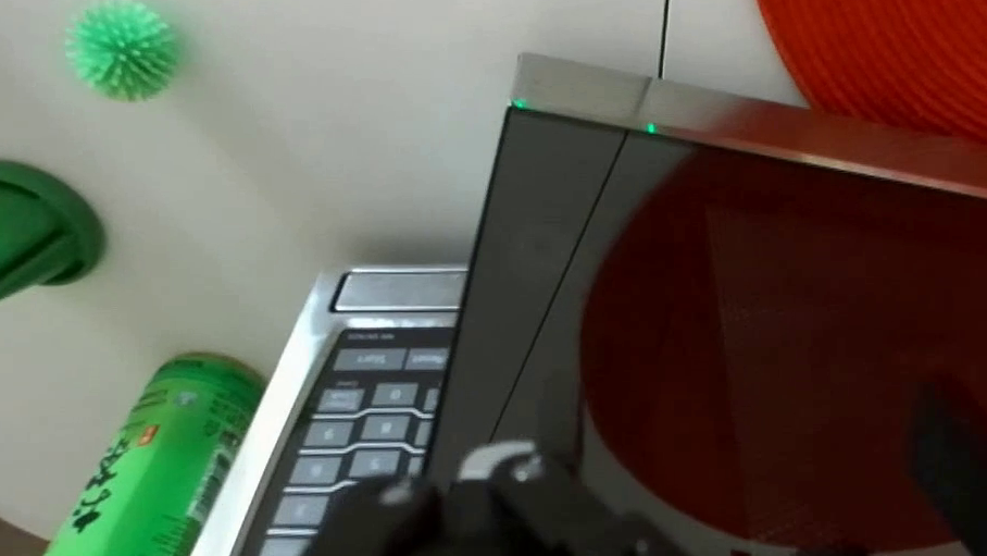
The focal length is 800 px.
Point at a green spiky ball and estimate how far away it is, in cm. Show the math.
Position in the image: (123, 41)
Edges: (89, 84), (157, 15)
Span in pixels = √((157 − 89)² + (84 − 15)²) = 97 px
Real span ≈ 3.8 cm
Depth = focal length × real span ÷ span in pixels = 800 × 3.8 ÷ 97 = 31.3 cm
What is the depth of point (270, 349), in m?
0.46
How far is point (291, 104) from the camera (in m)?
0.35
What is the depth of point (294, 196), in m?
0.39
